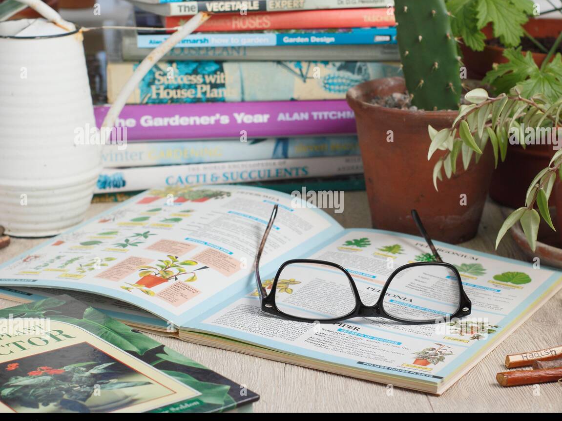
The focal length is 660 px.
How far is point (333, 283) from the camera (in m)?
0.618
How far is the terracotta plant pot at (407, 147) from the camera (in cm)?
76.9
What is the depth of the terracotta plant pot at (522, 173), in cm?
86.5
